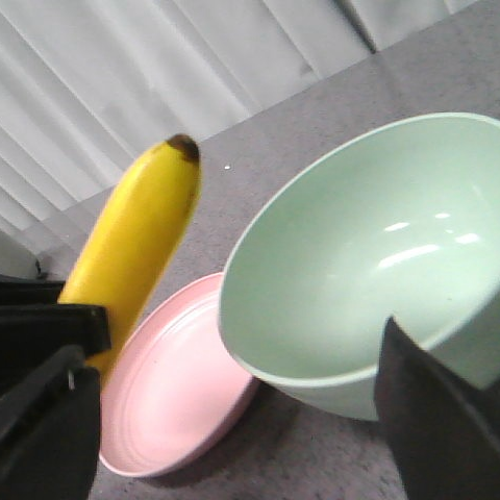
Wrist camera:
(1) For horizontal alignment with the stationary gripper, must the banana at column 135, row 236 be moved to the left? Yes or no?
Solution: no
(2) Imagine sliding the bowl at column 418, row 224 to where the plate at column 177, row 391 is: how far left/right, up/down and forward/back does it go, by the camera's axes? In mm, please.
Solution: left by 179 mm / down by 145 mm / forward by 87 mm
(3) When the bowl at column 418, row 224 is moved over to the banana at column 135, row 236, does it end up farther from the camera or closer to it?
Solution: closer
